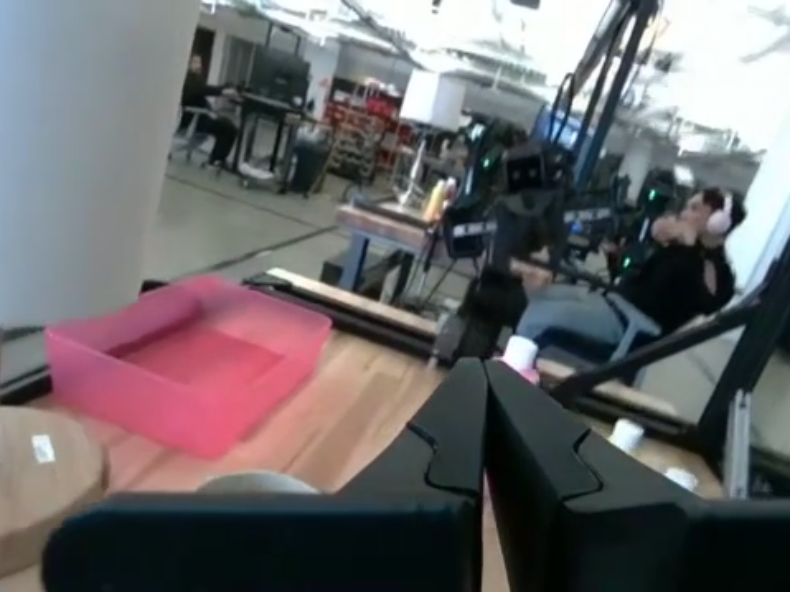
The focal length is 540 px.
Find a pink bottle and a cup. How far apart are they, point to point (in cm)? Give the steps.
Pink bottle: at (526, 348), depth ≈ 51.7 cm
Cup: at (259, 480), depth ≈ 31.0 cm
Difference in the image plane ≈ 20.0 cm
Depth difference = 51.7 − 31.0 = 20.7 cm
Distance = √(difference in the image plane² + depth difference²) = √(20.0² + 20.7²) = 28.8 cm
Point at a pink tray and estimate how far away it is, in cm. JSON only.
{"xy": [230, 360], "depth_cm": 64.5}
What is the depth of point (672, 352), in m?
0.773
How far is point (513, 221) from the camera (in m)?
0.572
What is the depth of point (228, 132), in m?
5.082
